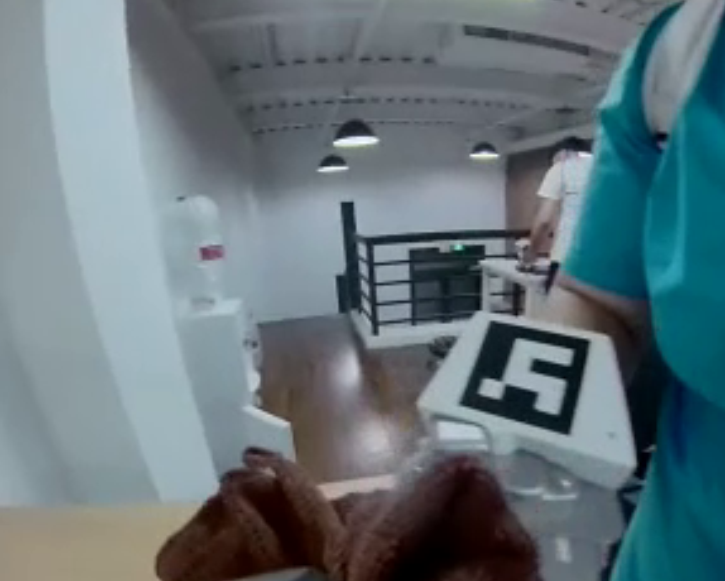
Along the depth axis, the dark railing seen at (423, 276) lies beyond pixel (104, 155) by 10 ft.
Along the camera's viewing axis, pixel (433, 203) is 18 ft out.
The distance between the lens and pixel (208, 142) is 10 ft.
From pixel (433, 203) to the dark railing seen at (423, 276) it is 6 ft.
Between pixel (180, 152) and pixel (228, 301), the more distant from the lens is pixel (180, 152).
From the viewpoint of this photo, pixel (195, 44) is 9 ft away.
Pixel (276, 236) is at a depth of 17 ft.
